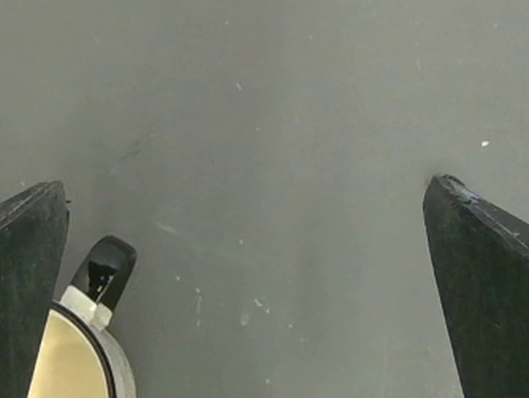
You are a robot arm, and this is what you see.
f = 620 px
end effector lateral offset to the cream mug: 62 mm left
